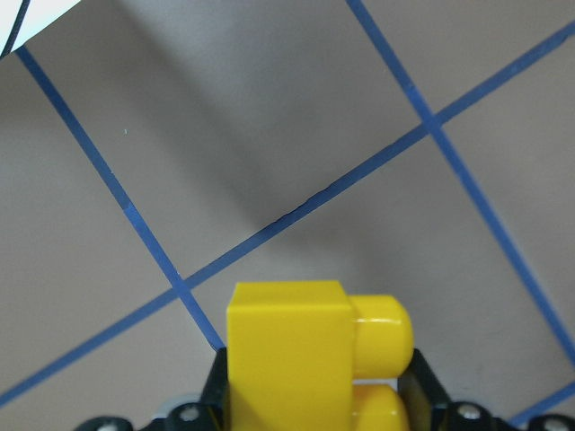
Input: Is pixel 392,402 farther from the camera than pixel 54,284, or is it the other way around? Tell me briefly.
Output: Probably pixel 54,284.
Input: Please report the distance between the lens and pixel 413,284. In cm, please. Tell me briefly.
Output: Close to 33.9 centimeters.
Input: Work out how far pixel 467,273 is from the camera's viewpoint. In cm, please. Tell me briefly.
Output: Maybe 33.6 centimeters.
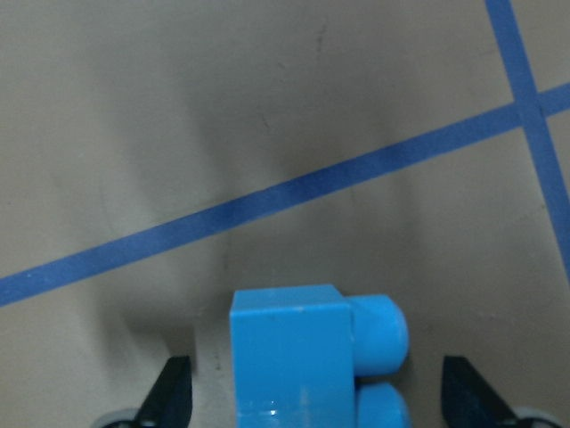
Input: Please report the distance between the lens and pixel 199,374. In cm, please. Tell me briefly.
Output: Close to 15.6 centimeters.
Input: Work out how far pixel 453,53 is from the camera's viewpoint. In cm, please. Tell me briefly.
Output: Maybe 15.8 centimeters.
